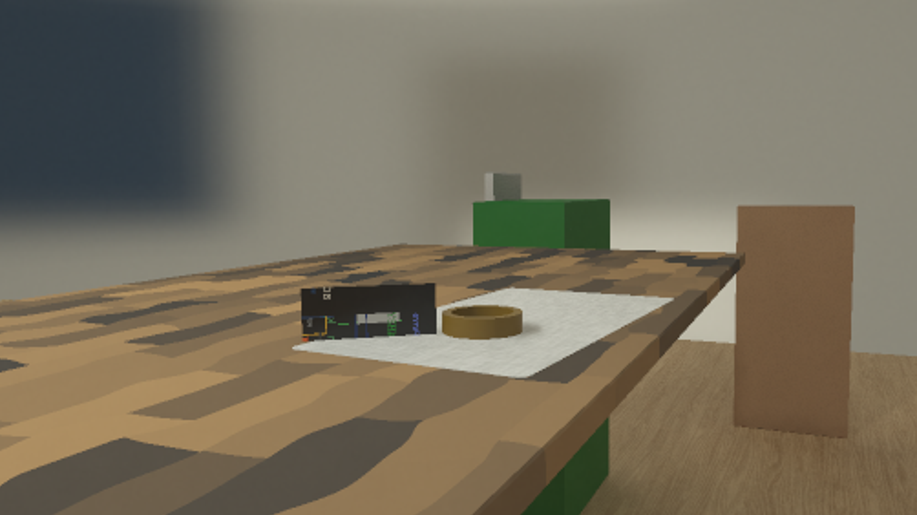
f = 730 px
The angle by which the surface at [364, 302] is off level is 90°.
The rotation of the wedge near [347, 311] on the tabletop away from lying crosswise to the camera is 10°.
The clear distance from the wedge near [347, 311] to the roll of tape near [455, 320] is 0.8cm.
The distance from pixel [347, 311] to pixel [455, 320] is 12.5cm.
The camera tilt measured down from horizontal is 6°.
